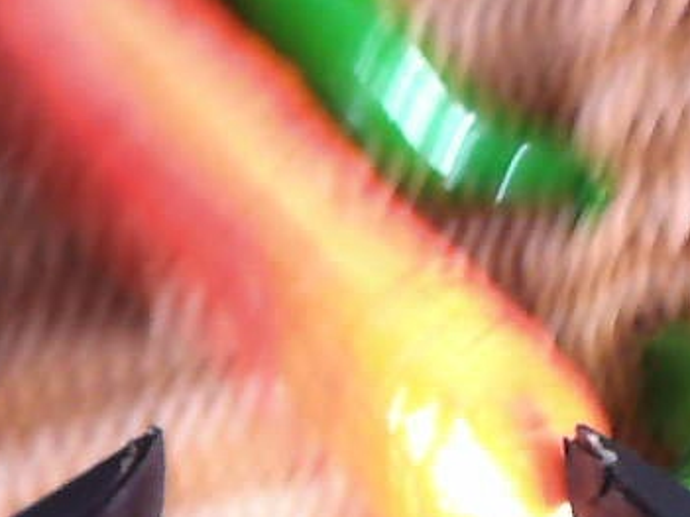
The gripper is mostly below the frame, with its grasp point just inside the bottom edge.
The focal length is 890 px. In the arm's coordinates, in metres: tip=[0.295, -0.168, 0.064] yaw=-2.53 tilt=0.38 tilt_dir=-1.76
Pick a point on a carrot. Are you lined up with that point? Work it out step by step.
Carrot: pixel (315, 280)
Going straight down, the gripper lands at: (299, 406)
Offset right in the picture ~ -0.005 m
Offset up in the picture ~ 0.028 m
Picture right, in the arm's axes = (cos(yaw), sin(yaw)) = (cos(-2.53), sin(-2.53)) = (-0.819, -0.574)
Picture up, in the arm's axes = (-sin(yaw), cos(yaw)) = (0.574, -0.819)
Move = offset right * picture right + offset up * picture up = -0.005 * (-0.819, -0.574) + 0.028 * (0.574, -0.819) = (0.020, -0.020) m
Goal = tip + move = (0.295, -0.168) + (0.020, -0.020) = (0.315, -0.188) m
Length of the move = sqrt(0.020**2 + (-0.020)**2) = 0.028 m
Lined up (within 0.02 m)? 0.028 >= 0.02, so no
